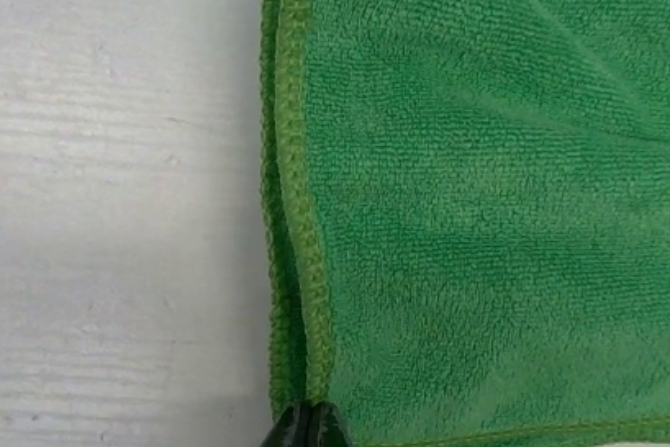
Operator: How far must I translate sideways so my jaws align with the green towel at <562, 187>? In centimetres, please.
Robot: 6.1 centimetres right
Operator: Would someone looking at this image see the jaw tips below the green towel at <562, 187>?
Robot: yes
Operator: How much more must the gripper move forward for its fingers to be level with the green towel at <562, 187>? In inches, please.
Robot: 1.8 inches
